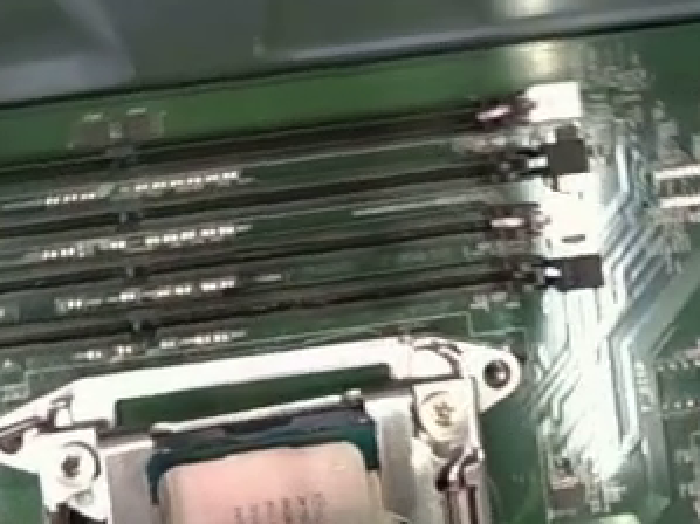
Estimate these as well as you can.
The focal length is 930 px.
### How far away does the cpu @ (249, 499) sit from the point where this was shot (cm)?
17.2 centimeters

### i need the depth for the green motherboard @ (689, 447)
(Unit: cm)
19.0 centimeters

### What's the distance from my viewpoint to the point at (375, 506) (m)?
0.176 meters

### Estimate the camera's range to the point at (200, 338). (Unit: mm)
176 millimeters

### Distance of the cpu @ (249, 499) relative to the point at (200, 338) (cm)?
3.1 centimeters

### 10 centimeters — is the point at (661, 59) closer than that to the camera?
no

